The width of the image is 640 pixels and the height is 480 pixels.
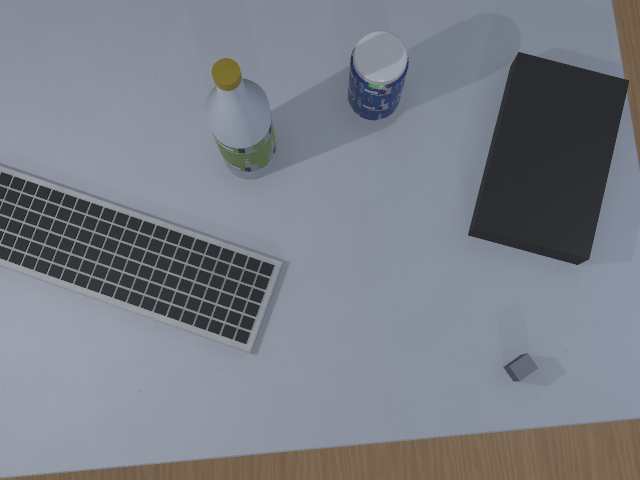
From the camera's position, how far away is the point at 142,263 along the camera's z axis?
113.4 cm

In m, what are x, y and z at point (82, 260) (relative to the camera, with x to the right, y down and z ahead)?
(-0.319, 0.028, 1.135)

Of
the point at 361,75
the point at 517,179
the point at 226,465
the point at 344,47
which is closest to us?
the point at 361,75

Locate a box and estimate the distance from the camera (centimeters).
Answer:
[549, 159], 111.7 centimeters

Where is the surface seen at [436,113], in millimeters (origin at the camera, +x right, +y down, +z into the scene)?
(163, -177, 1184)

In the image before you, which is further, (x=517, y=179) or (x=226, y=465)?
(x=226, y=465)

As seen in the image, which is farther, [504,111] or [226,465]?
[226,465]

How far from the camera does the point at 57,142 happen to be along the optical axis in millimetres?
1180

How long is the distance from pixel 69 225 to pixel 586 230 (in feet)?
2.25

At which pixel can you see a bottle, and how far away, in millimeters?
(241, 122), 963 millimeters

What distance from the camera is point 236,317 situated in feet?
3.67

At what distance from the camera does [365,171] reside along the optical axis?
1170mm

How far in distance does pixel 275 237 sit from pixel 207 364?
19.3cm

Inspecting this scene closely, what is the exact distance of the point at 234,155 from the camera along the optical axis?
1055 mm

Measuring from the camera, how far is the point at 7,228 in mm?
1140

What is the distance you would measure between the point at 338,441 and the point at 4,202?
553 mm

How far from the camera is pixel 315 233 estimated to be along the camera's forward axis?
1.15 meters

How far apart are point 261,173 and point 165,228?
14.9cm

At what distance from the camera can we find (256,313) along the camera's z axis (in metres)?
1.12
